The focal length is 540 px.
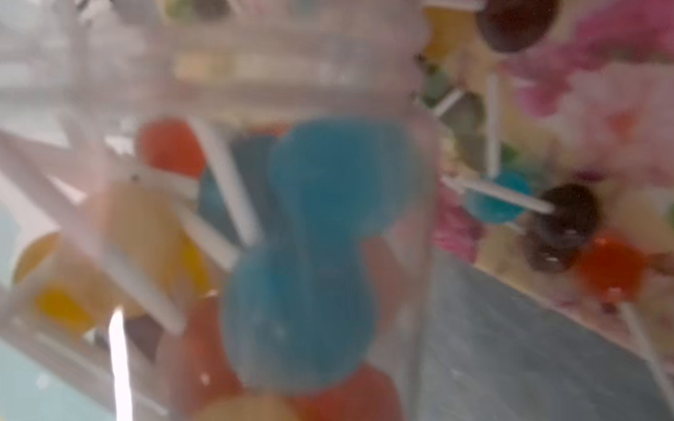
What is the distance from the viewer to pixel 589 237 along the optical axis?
0.524 ft

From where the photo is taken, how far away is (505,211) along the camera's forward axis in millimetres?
173

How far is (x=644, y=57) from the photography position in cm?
12.3

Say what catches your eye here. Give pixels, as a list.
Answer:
- clear plastic jar (179, 315)

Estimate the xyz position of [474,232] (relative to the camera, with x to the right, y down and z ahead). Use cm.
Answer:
(4.0, 0.7, 18.9)

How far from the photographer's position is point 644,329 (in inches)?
6.63

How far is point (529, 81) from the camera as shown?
0.466ft

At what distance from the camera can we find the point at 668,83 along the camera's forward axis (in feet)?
0.410

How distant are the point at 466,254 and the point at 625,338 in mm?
45

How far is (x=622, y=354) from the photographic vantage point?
0.210m

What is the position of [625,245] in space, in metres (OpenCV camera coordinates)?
(0.069, 0.009, 0.165)

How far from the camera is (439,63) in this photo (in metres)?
0.152

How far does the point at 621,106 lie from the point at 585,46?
0.015 m
